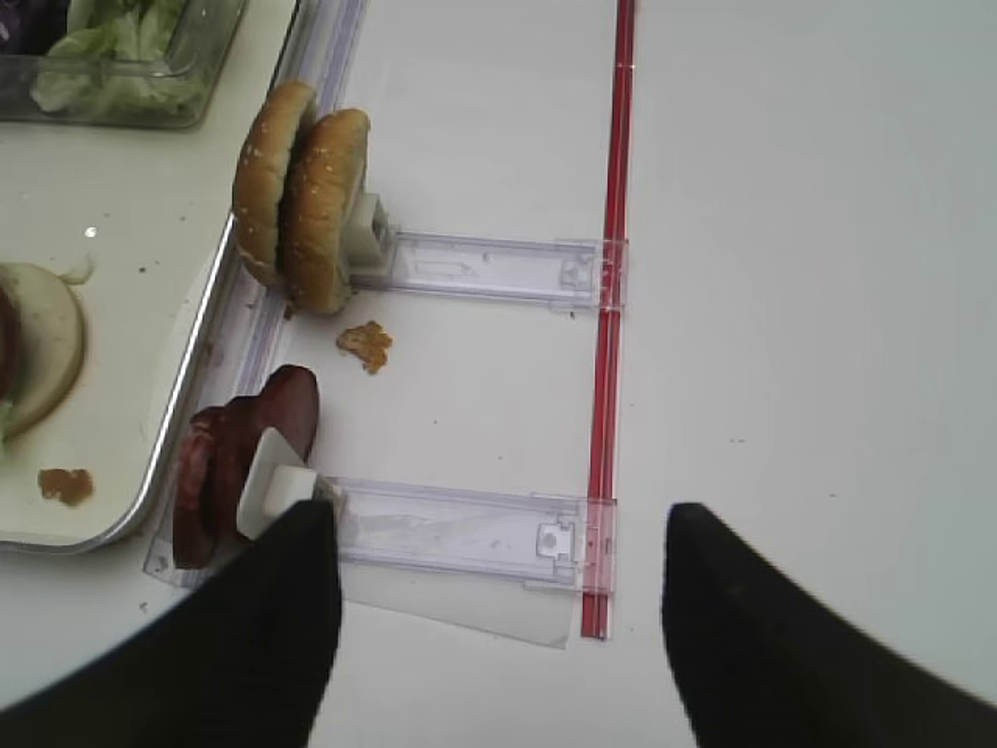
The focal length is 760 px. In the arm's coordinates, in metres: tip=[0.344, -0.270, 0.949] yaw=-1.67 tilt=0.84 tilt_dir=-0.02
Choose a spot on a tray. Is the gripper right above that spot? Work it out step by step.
Tray: pixel (147, 310)
Where the gripper would land: (539, 663)
Error right in the picture ~ -0.185 m
Error up in the picture ~ 0.156 m
Picture right, in the arm's axes = (cos(yaw), sin(yaw)) = (cos(-1.67), sin(-1.67)) = (-0.099, -0.995)
Picture up, in the arm's axes = (-sin(yaw), cos(yaw)) = (0.995, -0.099)
Move = error right * picture right + error up * picture up = -0.185 * (-0.099, -0.995) + 0.156 * (0.995, -0.099) = (0.174, 0.169) m
New position = tip + move = (0.344, -0.270) + (0.174, 0.169) = (0.518, -0.101) m
Length of the move = sqrt(0.174**2 + 0.169**2) = 0.243 m
Lined up (within 0.02 m)? 0.243 >= 0.02, so no
